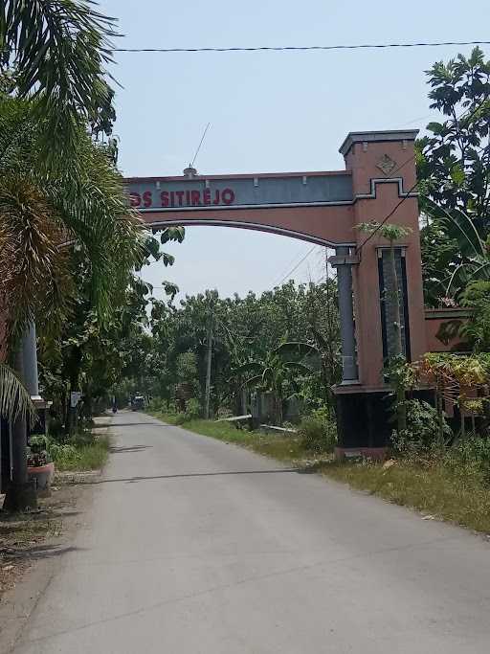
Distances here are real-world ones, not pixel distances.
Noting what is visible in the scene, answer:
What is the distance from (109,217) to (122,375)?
85.5ft

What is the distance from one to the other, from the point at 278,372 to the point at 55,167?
2216 cm

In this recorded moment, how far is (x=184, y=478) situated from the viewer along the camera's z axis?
17.9 m

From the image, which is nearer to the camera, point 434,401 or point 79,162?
point 79,162

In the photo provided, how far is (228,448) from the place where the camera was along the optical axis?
27.9 metres

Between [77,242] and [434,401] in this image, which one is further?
[434,401]

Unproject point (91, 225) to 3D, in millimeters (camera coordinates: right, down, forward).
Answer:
(-2203, -1455, 11461)

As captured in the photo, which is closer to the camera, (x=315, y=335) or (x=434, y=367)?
(x=434, y=367)

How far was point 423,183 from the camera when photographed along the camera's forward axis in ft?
81.9

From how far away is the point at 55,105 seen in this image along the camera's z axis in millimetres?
9508

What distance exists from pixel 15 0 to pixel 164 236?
12.8 m

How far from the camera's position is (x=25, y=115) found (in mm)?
10891

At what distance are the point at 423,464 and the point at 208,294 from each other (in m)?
34.9

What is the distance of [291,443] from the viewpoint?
24.3 m

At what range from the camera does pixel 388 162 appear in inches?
752

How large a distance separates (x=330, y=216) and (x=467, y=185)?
40.6 feet

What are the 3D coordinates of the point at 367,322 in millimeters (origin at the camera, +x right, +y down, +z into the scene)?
(2919, -114, 18969)

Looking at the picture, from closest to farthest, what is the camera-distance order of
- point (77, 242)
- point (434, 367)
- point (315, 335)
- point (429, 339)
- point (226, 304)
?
1. point (77, 242)
2. point (434, 367)
3. point (429, 339)
4. point (315, 335)
5. point (226, 304)

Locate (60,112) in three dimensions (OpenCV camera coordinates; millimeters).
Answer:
(-2197, -2557, 9531)

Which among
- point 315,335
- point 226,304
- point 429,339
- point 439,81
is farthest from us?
point 226,304

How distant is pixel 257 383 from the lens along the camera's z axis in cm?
3556

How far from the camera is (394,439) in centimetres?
1747

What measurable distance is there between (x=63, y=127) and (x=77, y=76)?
2.22 feet
